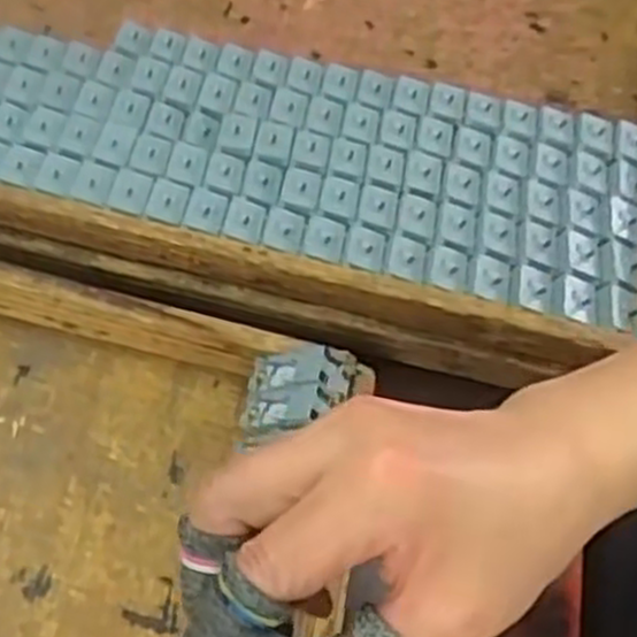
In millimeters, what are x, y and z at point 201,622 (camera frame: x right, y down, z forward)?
(-34, 87, 255)

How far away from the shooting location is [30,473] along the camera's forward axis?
0.456 m

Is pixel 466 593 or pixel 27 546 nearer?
pixel 466 593

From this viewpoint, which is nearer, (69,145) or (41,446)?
(41,446)

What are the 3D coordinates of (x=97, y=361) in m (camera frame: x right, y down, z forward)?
(-0.126, 0.025, 0.494)

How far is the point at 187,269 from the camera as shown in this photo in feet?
1.693

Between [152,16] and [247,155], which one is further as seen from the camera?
[152,16]

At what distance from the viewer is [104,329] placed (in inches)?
19.50

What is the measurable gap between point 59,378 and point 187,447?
0.270 ft

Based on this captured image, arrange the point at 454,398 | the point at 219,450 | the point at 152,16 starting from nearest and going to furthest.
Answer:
the point at 219,450
the point at 454,398
the point at 152,16

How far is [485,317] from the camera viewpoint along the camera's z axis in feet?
1.609

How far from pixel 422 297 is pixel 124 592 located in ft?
0.722

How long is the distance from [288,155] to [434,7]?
0.206 m

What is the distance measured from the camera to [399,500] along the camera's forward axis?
25.4cm

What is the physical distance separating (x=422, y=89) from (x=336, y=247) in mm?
139

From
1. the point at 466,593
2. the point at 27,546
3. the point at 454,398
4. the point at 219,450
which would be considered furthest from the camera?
the point at 454,398

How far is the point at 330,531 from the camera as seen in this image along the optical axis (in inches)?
9.84

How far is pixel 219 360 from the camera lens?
50.2cm

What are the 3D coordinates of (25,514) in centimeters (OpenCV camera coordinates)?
(-15.0, 10.1, 44.5)

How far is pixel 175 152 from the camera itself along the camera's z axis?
0.530 metres

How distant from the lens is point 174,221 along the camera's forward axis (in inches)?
19.70

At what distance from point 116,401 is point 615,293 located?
0.284 m

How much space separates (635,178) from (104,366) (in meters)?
0.338
